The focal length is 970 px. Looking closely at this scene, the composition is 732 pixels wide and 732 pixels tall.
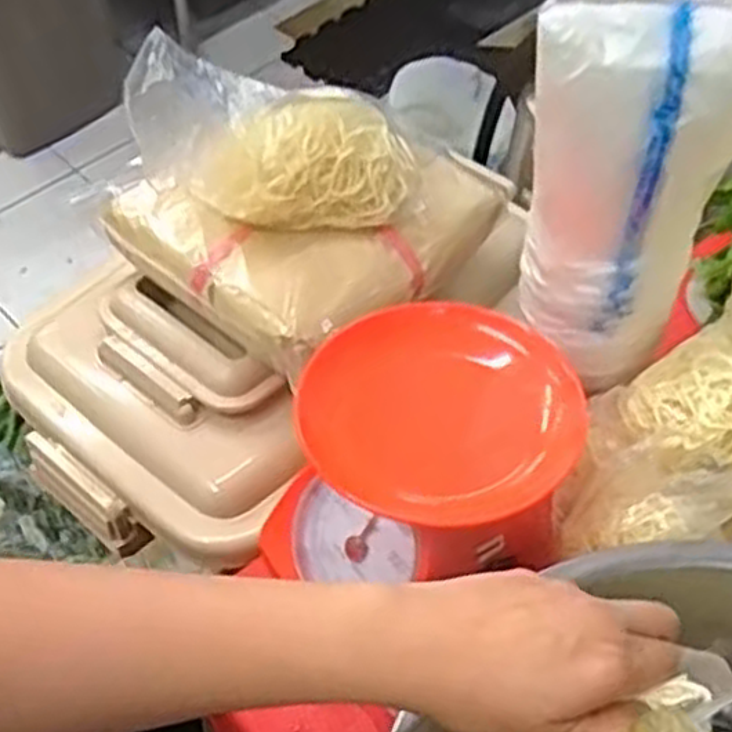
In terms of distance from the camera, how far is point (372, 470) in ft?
1.808

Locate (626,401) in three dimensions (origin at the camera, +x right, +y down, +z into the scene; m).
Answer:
(0.166, 0.027, 0.649)

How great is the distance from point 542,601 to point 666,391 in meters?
0.246

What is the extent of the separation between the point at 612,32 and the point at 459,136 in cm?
72.4

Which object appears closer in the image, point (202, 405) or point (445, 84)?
point (202, 405)

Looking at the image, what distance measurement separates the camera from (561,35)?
0.550 m

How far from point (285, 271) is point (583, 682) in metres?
0.406

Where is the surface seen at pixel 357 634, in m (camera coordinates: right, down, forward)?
(-0.004, 0.118, 0.412)

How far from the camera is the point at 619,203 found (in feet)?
1.991

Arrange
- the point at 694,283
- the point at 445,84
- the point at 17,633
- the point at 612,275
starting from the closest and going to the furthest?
the point at 17,633
the point at 612,275
the point at 694,283
the point at 445,84

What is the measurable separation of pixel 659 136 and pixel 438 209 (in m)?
0.214

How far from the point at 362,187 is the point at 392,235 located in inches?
1.69

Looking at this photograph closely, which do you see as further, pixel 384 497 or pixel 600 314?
pixel 600 314

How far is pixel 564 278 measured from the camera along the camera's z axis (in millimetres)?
635

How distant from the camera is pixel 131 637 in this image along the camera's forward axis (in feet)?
1.288

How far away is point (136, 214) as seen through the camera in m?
0.758

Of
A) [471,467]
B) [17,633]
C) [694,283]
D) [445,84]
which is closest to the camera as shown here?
[17,633]

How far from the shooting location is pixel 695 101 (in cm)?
55.8

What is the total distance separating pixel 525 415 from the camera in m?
0.550

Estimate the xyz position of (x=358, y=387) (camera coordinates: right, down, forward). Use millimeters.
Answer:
(-6, 15, 568)

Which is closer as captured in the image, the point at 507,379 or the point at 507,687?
the point at 507,687

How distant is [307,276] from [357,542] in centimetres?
20.9

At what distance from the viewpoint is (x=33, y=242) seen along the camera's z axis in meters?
1.797
